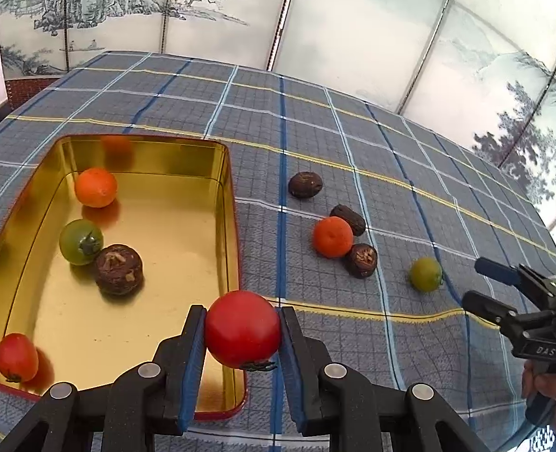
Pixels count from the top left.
Question: how much further back is the point at (160, 60) compared to the point at (159, 184)
[centimeters]
Answer: About 25.6 cm

Question: How far does the camera sit from the point at (432, 361)? [centimeters]
Answer: About 21.8 cm

Question: What distance is there between the point at (19, 237) and the point at (271, 139)? [centimeters]
Answer: About 32.9 cm

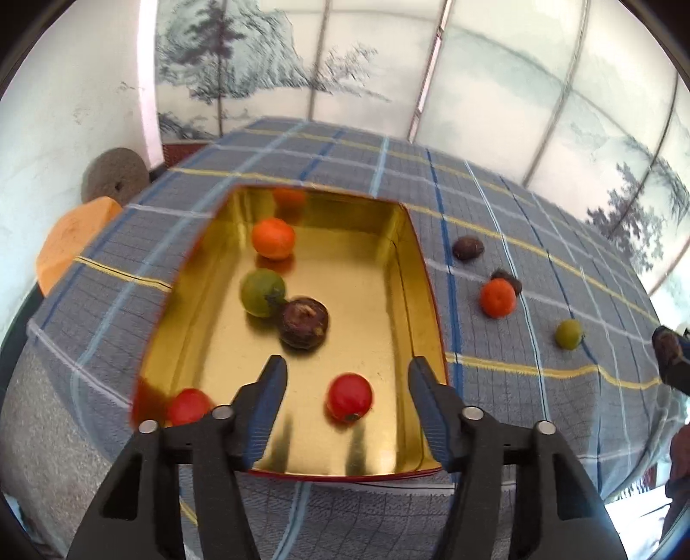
Question: how much further back is the point at (258, 157) compared to the point at (462, 418)
[centimeters]
Answer: About 32.1 cm

Question: How far does the camera sit from the point at (311, 501)? [centimeters]
Answer: About 12.4 cm

Question: What distance is there between the point at (542, 289) and the point at (210, 238)? [centimeters]
Answer: About 39.7 cm

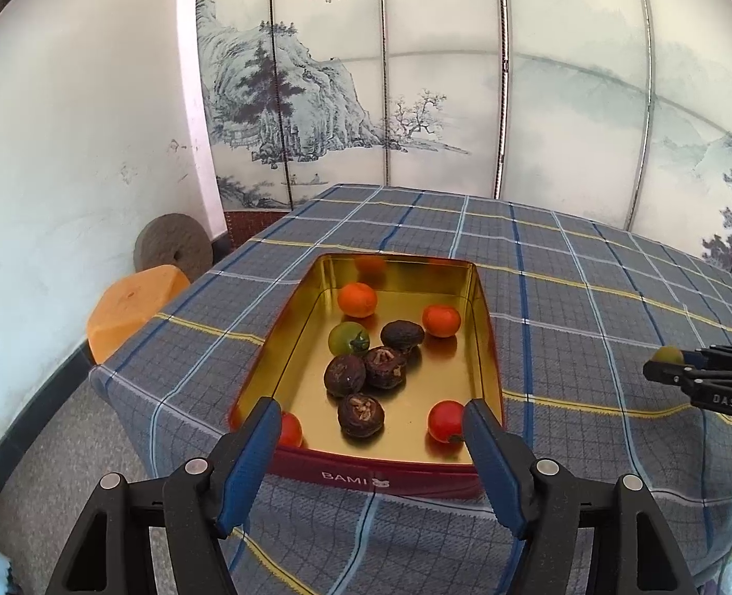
Question: how much further back is the point at (133, 219) compared to the point at (561, 74)
[centimeters]
Answer: About 58.1 cm

Question: How far does the camera sit from the point at (581, 402)? [centimeters]
Answer: About 22.8 cm

Question: What distance is there between the point at (437, 552) and the point at (560, 383)? [centimeters]
Answer: About 18.8 cm

